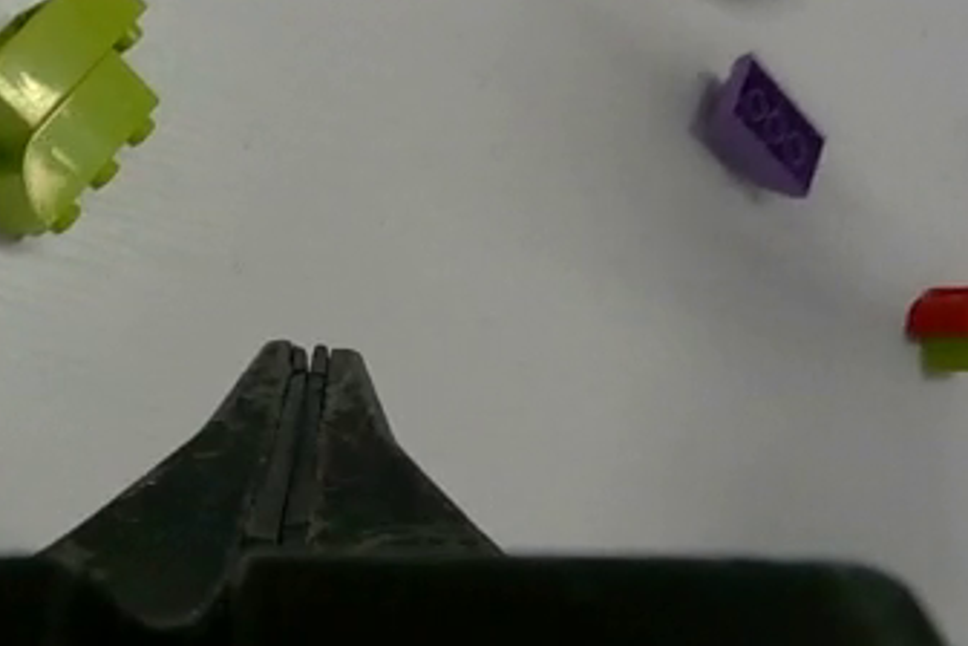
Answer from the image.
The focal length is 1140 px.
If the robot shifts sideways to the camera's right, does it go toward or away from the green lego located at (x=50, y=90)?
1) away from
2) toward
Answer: 1)
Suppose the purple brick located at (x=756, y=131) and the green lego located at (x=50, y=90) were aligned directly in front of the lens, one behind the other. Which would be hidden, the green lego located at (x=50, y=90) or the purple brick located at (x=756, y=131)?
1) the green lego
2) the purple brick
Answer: 2)
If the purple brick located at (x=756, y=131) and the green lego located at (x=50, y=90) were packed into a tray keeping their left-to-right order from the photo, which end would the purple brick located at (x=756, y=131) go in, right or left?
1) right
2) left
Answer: 1)
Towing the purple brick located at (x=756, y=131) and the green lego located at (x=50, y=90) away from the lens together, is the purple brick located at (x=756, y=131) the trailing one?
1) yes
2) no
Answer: 2)
